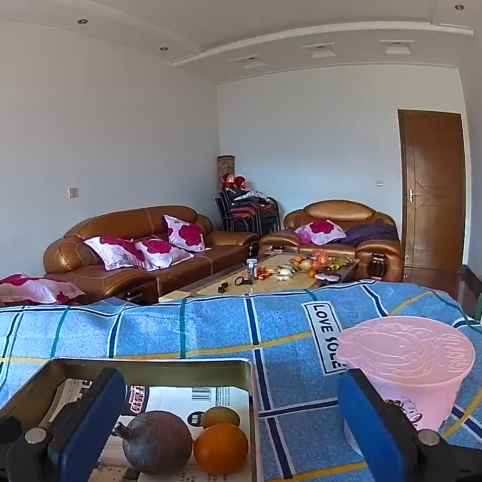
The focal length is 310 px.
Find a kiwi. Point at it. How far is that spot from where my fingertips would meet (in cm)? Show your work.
Where the fingertips would meet: at (232, 372), depth ≈ 12.9 cm
Kiwi: at (220, 417), depth ≈ 22.8 cm
Forward = object depth - fingertip depth = 22.8 - 12.9 = 9.9 cm
Right of the fingertips ≈ -0.8 cm
Down from the fingertips ≈ 6.5 cm
Distance = sqrt(forward^2 + right^2 + down^2) = sqrt(9.9^2 + (-0.8)^2 + 6.5^2) = 11.9 cm
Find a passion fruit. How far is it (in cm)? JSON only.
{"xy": [156, 442], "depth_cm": 17.6}
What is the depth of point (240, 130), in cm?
421.8
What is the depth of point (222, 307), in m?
0.360
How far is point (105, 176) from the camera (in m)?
2.784
